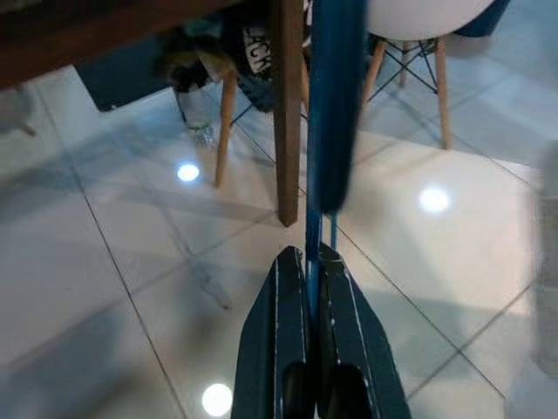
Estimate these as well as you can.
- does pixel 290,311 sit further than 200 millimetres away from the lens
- no
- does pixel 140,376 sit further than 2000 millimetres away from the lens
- no
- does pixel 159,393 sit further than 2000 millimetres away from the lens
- no
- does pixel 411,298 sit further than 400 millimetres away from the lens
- yes
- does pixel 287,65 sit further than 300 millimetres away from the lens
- yes
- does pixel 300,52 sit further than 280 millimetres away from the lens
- yes
